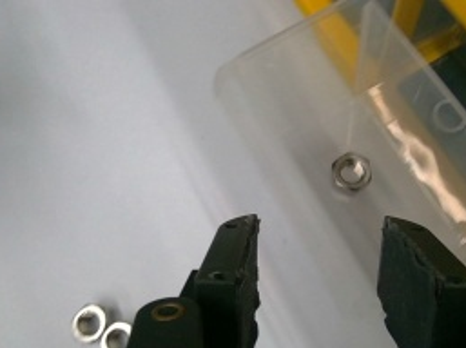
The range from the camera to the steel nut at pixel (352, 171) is 25.5 cm.
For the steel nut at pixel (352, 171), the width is 2.4 cm.
